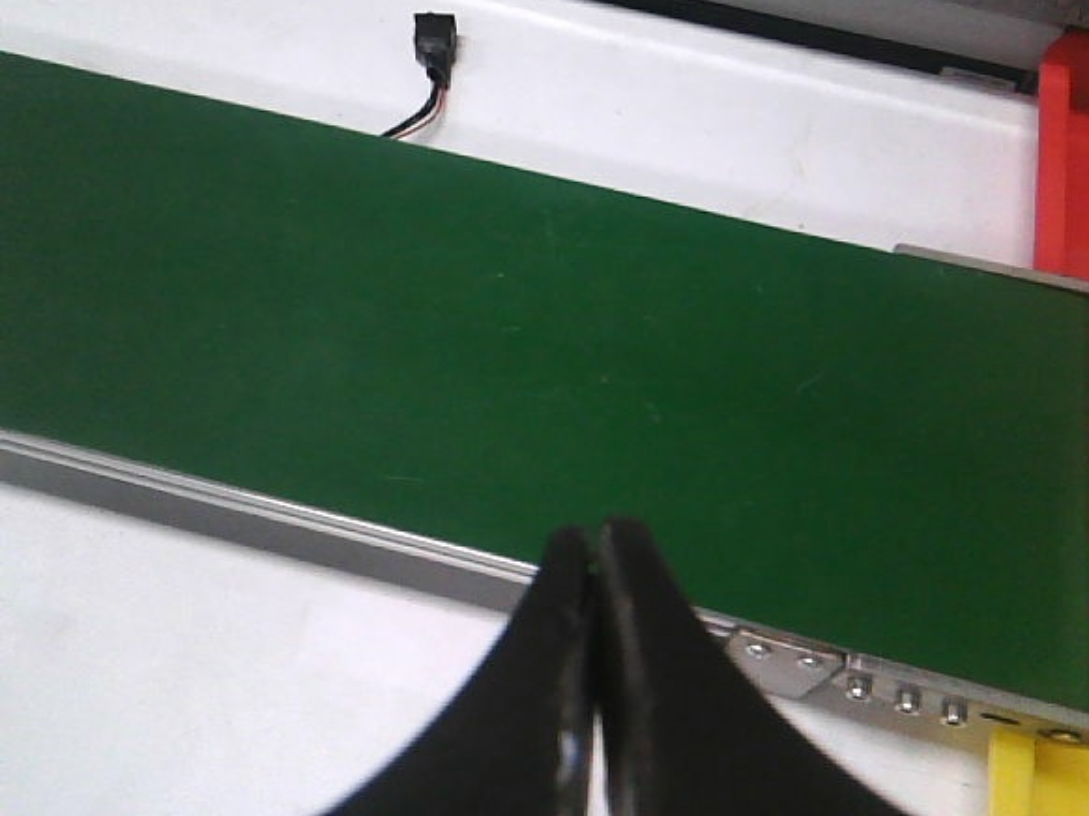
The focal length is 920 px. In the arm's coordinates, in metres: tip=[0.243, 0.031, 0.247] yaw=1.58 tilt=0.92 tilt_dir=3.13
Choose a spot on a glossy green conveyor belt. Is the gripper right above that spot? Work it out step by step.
Glossy green conveyor belt: at (459, 349)
Going straight down, the gripper lands at: (599, 778)
Gap right in the image ≈ -0.047 m
Gap up in the image ≈ 0.133 m
Image right, in the arm's axes = (cos(yaw), sin(yaw)) = (cos(1.58), sin(1.58)) = (-0.009, 1.000)
Image up, in the arm's axes = (-sin(yaw), cos(yaw)) = (-1.000, -0.009)
Move = gap right × image right + gap up × image up = -0.047 × (-0.009, 1.000) + 0.133 × (-1.000, -0.009) = (-0.133, -0.048) m
Goal = tip + move = (0.243, 0.031) + (-0.133, -0.048) = (0.110, -0.017) m
Length of the move = √((-0.133)² + (-0.048)²) = 0.141 m
Lined up (within 0.02 m)? 0.141 ≥ 0.02, so no
